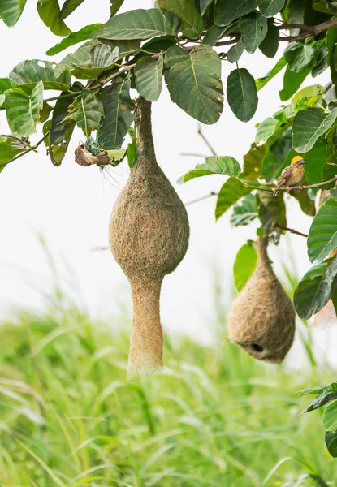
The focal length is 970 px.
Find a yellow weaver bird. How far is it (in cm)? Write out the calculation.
Location: (291, 174)
Edges: (274, 196), (302, 159)
Apparent size = sqrt((302 - 274)^2 + (196 - 159)^2) = 46 px
Real size ≈ 12.2 cm
Distance from the camera = focal length * real size / apparent size = 970 * 12.2 / 46 = 257.3 cm
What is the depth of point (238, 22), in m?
2.362
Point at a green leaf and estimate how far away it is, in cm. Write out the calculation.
Location: (140, 25)
Edges: (92, 34), (179, 20)
Apparent size = sqrt((179 - 92)^2 + (34 - 20)^2) = 88 px
Real size ≈ 21.3 cm
Distance from the camera = focal length * real size / apparent size = 970 * 21.3 / 88 = 234.8 cm
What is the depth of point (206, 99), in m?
2.249
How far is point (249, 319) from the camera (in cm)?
340.8
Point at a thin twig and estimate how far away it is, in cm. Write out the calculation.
Location: (288, 229)
Edges: (272, 223), (307, 236)
Apparent size = sqrt((307 - 272)^2 + (236 - 223)^2) = 37 px
Real size ≈ 10.4 cm
Distance from the camera = focal length * real size / apparent size = 970 * 10.4 / 37 = 272.6 cm
